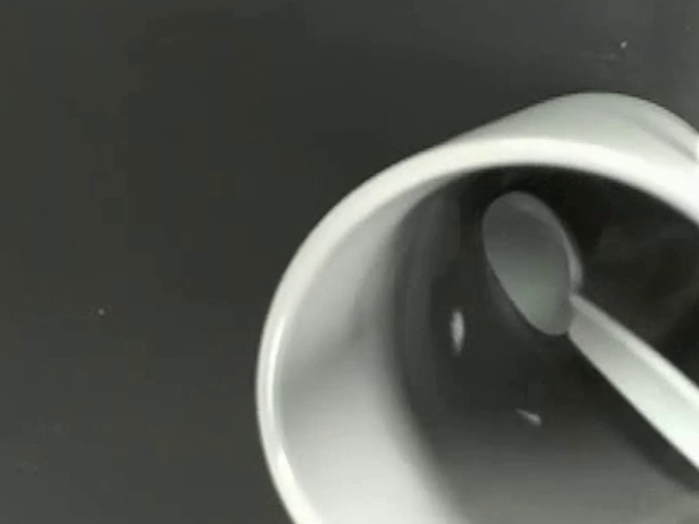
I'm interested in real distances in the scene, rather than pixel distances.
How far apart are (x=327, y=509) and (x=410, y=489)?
0.089 feet

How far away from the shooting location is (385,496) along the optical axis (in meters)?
0.212

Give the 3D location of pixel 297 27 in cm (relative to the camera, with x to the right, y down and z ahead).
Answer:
(-1.1, -5.6, 30.7)

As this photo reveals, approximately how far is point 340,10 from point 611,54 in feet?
0.216

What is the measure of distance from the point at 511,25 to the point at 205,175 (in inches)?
3.43

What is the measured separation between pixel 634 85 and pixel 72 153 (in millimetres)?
144

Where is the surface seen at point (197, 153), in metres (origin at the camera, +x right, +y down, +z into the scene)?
(-0.037, -0.027, 0.323)

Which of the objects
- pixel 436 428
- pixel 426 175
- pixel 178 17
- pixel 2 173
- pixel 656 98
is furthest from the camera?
pixel 2 173

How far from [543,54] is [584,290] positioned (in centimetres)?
5.7

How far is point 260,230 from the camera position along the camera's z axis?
324mm

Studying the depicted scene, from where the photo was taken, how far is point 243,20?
0.310 metres

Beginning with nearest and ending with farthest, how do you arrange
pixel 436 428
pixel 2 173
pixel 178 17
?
pixel 436 428
pixel 178 17
pixel 2 173

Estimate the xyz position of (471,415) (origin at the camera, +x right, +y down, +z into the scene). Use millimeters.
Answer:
(27, 33, 265)

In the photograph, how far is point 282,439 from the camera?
0.624 ft

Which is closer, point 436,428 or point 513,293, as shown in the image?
point 436,428

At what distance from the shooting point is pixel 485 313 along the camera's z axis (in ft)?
0.967

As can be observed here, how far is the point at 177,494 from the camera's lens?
35.2 centimetres

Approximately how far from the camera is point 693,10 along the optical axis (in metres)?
0.280

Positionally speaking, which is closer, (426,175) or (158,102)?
(426,175)

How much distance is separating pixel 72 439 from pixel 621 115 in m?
0.185

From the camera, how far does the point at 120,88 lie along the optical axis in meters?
0.324

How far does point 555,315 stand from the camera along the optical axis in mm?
289
